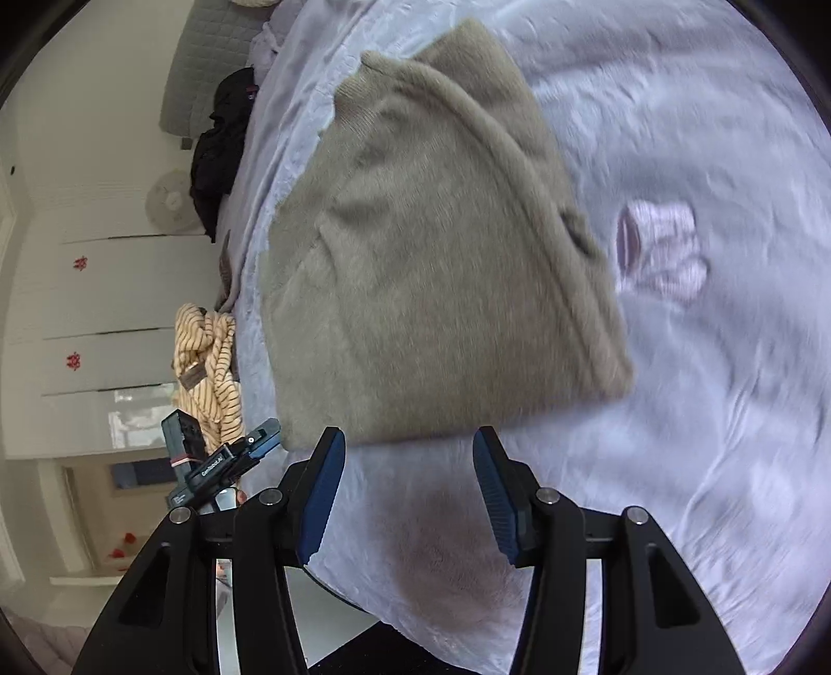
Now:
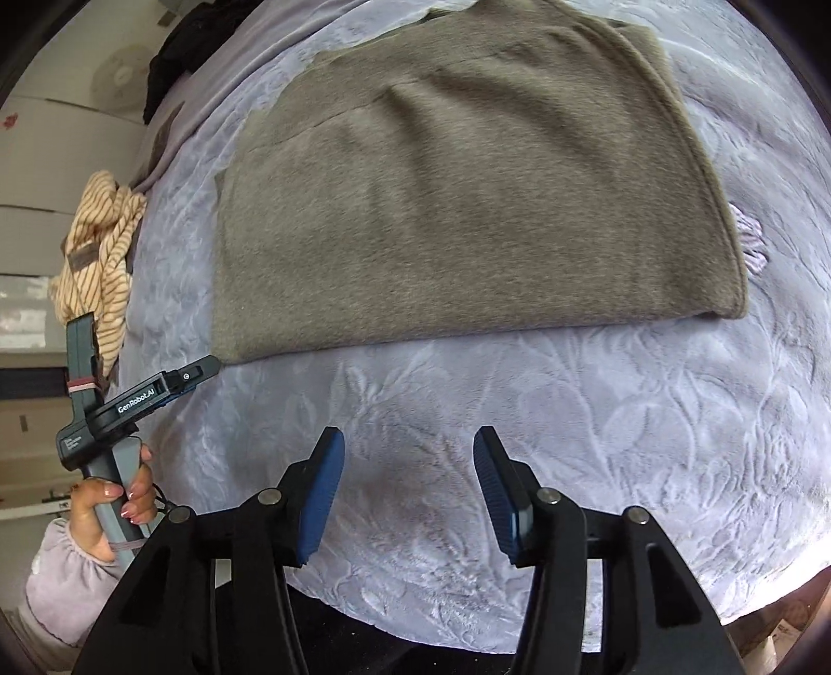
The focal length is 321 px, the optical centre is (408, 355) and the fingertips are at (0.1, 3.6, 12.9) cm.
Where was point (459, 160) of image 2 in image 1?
[357, 298]
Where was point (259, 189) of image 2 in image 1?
[281, 324]
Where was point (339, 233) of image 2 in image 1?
[323, 360]
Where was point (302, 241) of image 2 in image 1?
[309, 364]
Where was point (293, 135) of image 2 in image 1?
[287, 278]
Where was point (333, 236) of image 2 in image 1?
[321, 362]
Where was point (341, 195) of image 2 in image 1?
[318, 329]
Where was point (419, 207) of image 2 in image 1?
[349, 341]
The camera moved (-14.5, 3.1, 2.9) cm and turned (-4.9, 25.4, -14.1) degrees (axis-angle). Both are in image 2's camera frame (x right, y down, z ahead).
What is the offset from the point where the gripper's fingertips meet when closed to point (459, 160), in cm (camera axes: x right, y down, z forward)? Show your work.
In image 1: (357, 298)
Lens distortion: noticeable, but triangulation still works here
Corrected for the turn = (357, 298) rotated by (4.9, -25.4, 14.1) degrees = (211, 222)
Shift in x = 211 - 459 = -248 px
Pixels from centre = 211 - 408 = -197 px
Depth = (focal length × move right - pixels from centre × move ahead) / shift = (321 × (-14.5) - (-197) × 2.9) / (-248) = (-4654.5 - (-571.3)) / (-248) = -4083.2 / (-248) = 16.5 cm
Right of the camera ≈ 3.1 cm
Down from the camera ≈ -11.7 cm
Offset = (right, down, depth) - fingertips = (3.1, -11.7, 16.5) - (0.1, 3.6, 12.9) = (3.0, -15.3, 3.6) cm
Between the fingers? no
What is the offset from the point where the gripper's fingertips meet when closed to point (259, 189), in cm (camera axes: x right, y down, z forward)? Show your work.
In image 1: (281, 324)
Lens distortion: too large to triangulate
Depth ≈ 23.5 cm
Right of the camera ≈ -13.2 cm
Down from the camera ≈ -14.7 cm
Offset = (right, down, depth) - fingertips = (-13.2, -14.7, 23.5) - (0.1, 3.6, 12.9) = (-13.3, -18.3, 10.6) cm
Between the fingers? no
